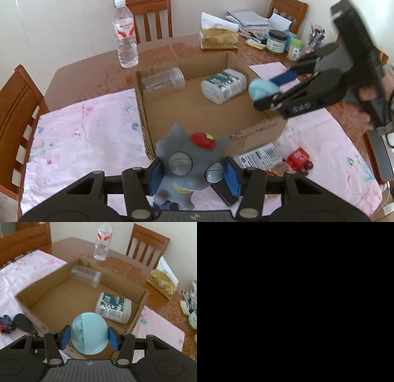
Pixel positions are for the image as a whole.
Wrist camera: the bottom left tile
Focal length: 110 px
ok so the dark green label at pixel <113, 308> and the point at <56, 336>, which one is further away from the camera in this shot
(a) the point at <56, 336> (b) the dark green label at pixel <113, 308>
b
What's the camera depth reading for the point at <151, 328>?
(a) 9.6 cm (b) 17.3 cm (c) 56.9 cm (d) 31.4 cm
d
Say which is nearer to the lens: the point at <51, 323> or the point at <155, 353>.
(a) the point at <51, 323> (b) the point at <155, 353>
b
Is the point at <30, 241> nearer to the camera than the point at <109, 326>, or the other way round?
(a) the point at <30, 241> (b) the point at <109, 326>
b
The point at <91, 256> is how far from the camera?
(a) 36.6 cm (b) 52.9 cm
b
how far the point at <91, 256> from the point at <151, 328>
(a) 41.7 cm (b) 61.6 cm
a
